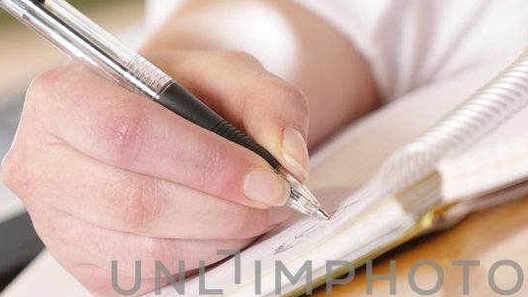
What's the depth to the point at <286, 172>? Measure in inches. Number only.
20.3
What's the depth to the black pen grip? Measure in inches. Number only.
20.5
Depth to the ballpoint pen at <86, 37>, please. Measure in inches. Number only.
20.6
